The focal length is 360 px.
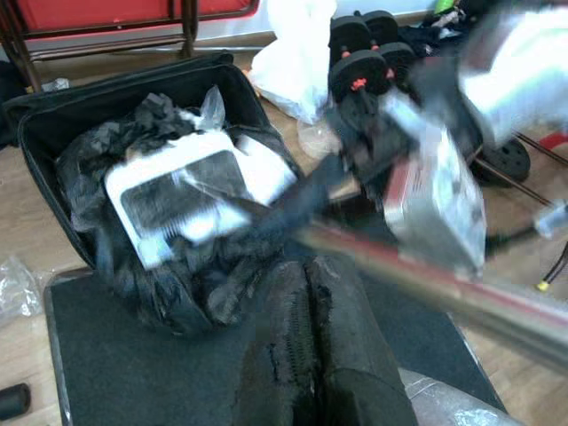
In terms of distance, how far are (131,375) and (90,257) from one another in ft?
0.929

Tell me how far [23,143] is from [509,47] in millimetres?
731

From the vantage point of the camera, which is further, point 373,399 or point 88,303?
point 88,303

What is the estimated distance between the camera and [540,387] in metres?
0.987

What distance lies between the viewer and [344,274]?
80 millimetres

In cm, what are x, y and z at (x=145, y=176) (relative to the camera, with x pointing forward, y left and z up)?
(72.2, 29.4, 7.3)

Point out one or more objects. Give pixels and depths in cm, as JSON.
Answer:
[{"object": "bag", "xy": [178, 284], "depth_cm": 69.0}]

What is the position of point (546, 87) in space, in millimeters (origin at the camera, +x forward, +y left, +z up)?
(224, -158, 78)

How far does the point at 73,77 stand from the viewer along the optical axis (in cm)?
99.1

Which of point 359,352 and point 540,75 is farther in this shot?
point 540,75

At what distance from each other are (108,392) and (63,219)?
36.8cm

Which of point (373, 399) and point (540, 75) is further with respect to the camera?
point (540, 75)

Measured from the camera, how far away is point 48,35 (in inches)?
32.48

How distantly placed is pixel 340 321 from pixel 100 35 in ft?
3.485

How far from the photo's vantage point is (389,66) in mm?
1221

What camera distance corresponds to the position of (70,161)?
2.179 ft

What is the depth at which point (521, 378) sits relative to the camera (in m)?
0.986

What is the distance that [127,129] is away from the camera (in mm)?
771
